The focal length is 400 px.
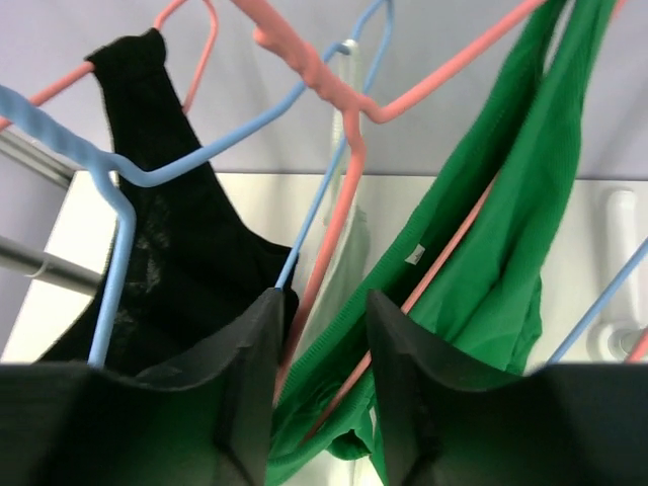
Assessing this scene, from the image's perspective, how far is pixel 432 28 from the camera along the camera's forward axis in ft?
1.086

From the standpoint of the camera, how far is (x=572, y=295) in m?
0.458

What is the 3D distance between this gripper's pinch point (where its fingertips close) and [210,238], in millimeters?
188

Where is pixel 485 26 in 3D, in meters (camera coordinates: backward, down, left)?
(-0.321, -0.181, -0.129)

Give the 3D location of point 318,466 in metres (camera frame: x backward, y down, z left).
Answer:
(-0.442, 0.246, 0.011)

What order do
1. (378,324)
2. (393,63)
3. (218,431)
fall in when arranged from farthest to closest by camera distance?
(393,63)
(378,324)
(218,431)

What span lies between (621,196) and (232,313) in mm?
474

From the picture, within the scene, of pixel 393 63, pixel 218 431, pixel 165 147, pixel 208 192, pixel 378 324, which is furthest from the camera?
pixel 393 63

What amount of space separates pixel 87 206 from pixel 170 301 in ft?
1.712

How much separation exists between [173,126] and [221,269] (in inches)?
4.65

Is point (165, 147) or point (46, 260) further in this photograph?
point (46, 260)

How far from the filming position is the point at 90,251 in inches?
25.33

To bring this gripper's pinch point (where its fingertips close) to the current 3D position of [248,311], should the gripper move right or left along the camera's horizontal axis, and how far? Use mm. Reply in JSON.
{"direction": "left", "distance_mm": 22}

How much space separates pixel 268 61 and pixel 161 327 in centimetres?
27.5

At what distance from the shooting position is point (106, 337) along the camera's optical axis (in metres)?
0.216

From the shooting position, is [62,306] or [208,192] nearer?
[208,192]

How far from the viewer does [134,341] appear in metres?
0.251

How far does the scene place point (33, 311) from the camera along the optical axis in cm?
62.7

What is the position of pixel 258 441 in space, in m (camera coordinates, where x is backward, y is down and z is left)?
(-0.097, 0.048, 0.017)

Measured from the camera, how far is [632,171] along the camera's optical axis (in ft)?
1.556

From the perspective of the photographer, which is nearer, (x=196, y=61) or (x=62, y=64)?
(x=196, y=61)

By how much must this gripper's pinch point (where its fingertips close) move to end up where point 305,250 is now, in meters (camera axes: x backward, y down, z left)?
(-0.404, -0.015, 0.030)

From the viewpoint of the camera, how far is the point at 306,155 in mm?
553

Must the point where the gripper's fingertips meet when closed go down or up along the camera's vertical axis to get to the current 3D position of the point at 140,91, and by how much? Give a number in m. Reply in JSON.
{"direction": "up", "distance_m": 0.110}

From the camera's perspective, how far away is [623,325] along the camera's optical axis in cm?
41.4

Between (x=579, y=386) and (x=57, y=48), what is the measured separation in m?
0.548

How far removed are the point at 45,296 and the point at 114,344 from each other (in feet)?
1.683
